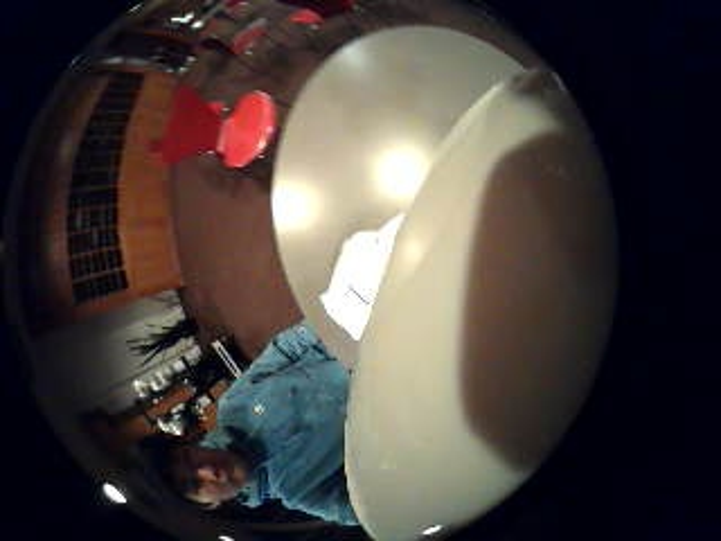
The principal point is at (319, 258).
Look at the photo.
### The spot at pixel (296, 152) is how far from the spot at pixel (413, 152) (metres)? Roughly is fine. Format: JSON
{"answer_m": 0.24}

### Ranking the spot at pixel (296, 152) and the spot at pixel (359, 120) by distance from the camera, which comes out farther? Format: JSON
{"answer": "spot at pixel (296, 152)"}

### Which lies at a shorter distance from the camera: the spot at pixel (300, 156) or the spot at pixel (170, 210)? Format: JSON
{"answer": "spot at pixel (300, 156)"}

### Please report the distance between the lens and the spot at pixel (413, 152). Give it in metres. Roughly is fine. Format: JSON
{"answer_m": 0.25}

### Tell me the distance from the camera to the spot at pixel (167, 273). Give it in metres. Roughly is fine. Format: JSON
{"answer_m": 2.13}

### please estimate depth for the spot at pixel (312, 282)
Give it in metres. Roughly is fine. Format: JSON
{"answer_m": 0.36}

